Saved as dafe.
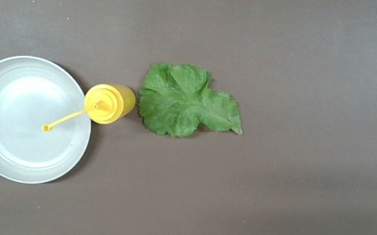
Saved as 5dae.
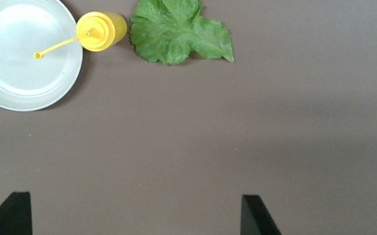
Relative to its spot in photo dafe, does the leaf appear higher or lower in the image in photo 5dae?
higher
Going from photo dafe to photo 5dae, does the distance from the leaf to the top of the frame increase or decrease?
decrease
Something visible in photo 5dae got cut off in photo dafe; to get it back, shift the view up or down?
down
